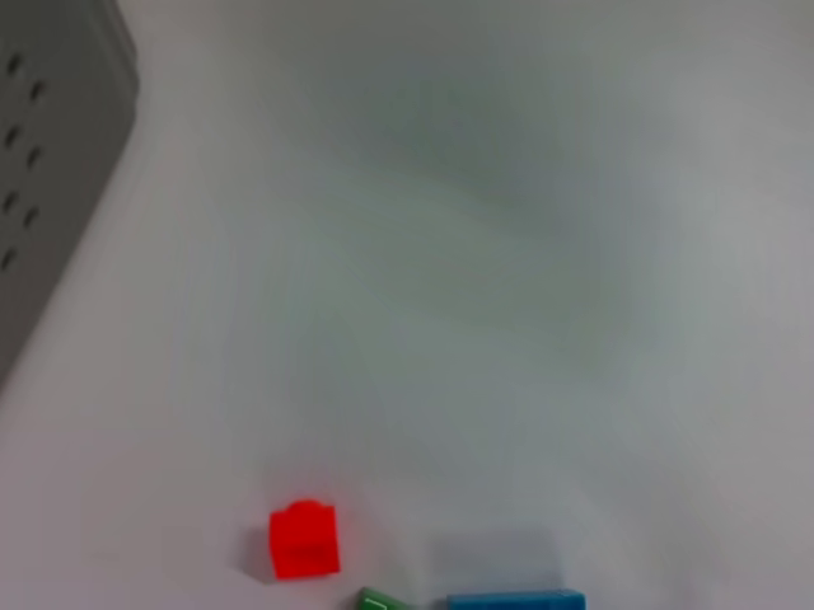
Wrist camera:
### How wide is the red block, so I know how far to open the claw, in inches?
0.6

